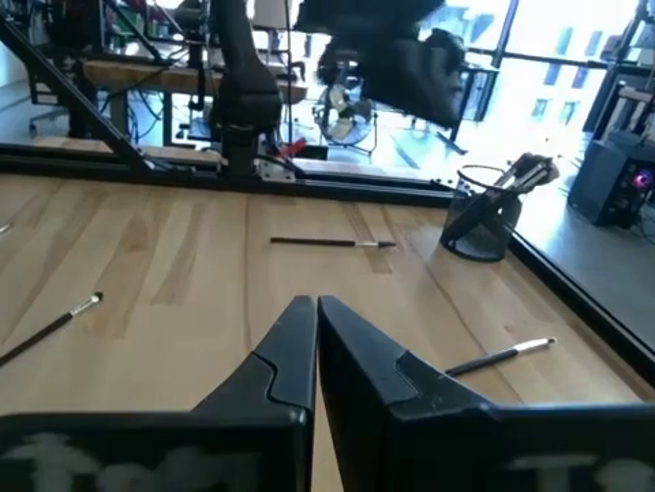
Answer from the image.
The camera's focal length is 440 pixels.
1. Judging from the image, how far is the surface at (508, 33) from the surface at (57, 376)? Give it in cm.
Approx. 455.7 cm
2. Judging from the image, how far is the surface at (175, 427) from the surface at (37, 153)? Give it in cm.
Approx. 73.4 cm
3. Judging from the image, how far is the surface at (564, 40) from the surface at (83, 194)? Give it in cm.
Approx. 449.7 cm
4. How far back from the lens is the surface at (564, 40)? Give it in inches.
Approx. 157.8 in
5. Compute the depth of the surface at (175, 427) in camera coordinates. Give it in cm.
Approx. 3.4 cm
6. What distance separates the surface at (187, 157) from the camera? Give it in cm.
Approx. 70.0 cm
